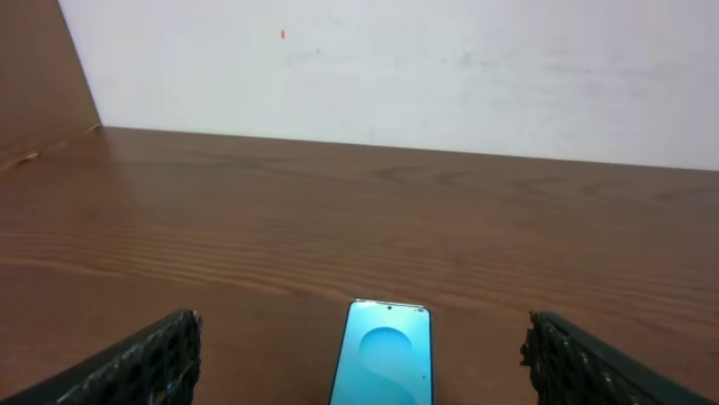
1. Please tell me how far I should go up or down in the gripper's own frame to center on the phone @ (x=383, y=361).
Move the gripper 15.0 cm down.
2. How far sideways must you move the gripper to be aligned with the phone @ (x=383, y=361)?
It's 1.6 cm to the right.
